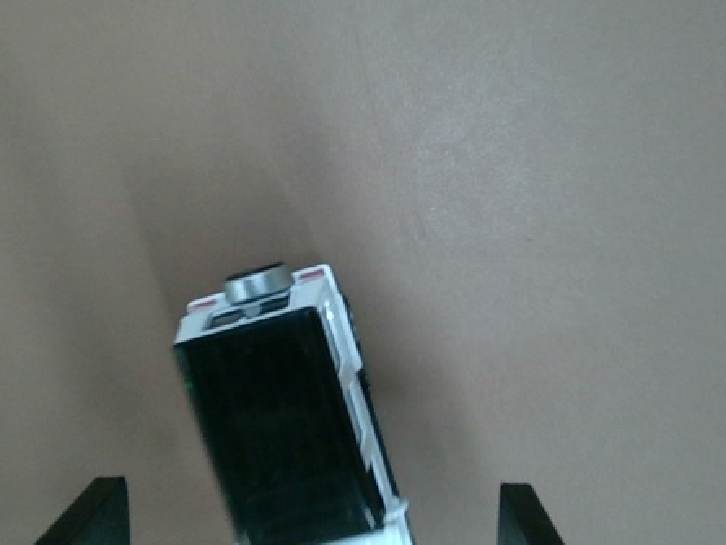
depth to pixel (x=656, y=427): 0.234 m
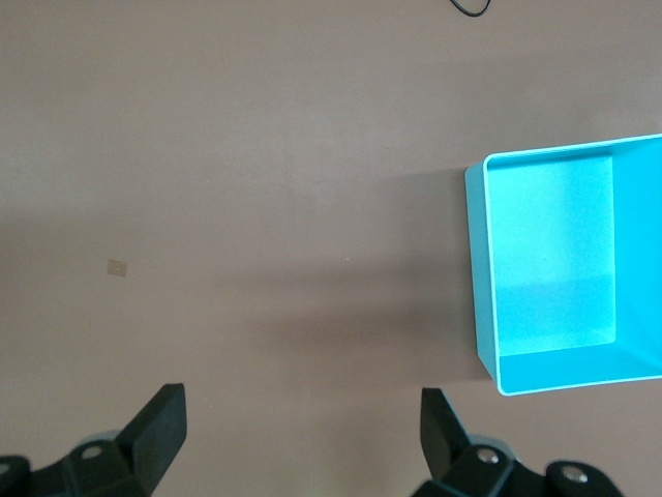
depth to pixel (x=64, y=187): 0.596 m
